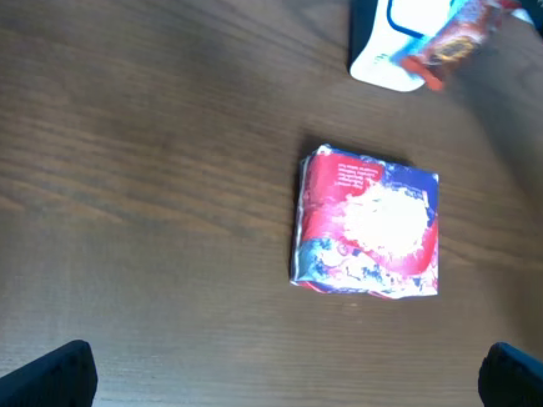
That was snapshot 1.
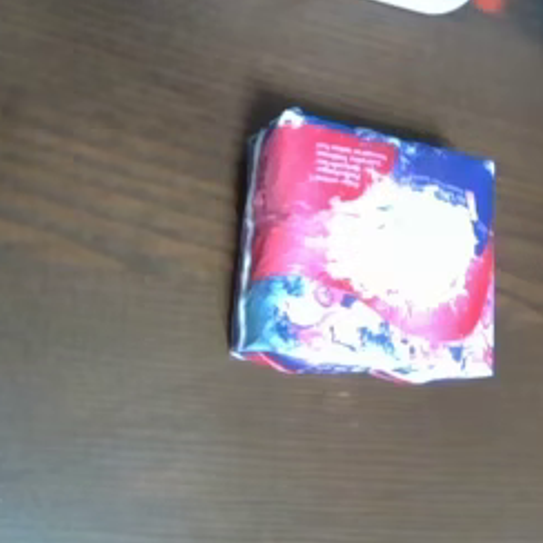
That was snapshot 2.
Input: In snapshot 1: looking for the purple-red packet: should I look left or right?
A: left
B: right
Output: B
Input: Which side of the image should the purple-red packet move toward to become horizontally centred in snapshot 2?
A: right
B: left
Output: B
